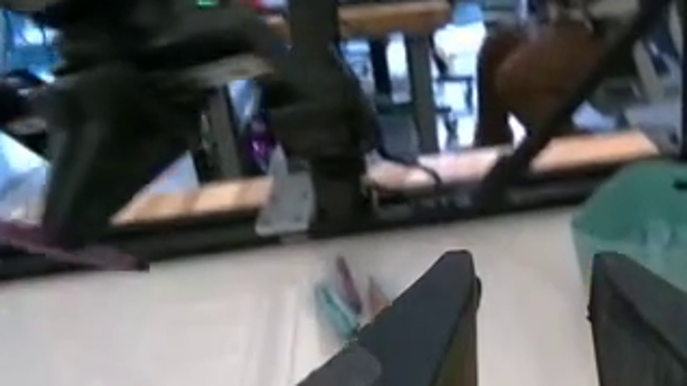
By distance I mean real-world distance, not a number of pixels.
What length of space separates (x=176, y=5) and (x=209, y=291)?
13.96 inches

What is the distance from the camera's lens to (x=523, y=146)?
678 millimetres

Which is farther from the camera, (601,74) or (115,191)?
(601,74)

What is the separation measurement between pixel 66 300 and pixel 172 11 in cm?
41.3

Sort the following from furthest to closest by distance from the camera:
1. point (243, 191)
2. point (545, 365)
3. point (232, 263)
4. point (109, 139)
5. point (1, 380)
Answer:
point (243, 191) > point (232, 263) > point (1, 380) > point (545, 365) > point (109, 139)

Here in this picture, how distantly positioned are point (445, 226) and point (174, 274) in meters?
0.263

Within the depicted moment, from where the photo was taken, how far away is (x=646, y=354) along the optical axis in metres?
0.076

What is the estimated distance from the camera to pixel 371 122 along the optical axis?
659 mm

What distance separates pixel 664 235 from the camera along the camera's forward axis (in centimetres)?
58.8

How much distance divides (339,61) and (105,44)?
0.296 metres

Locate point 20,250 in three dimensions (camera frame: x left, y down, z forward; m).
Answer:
(0.315, 0.056, 0.765)

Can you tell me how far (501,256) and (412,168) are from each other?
188 millimetres

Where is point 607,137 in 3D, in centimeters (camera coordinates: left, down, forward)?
(-30.8, -6.4, 78.3)

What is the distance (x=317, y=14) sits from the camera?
0.613m

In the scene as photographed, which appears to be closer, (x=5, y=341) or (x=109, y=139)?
(x=109, y=139)

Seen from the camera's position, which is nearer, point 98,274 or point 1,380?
point 1,380

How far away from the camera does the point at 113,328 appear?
625 millimetres

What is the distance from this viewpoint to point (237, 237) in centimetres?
73.5

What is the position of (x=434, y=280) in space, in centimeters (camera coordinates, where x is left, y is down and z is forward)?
(-1.3, 1.2, 9.5)

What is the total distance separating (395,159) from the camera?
0.778m

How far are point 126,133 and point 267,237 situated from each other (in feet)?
1.308

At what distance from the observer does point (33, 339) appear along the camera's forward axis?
63.1 cm

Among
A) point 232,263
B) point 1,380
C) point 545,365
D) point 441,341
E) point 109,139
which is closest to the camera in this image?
point 441,341
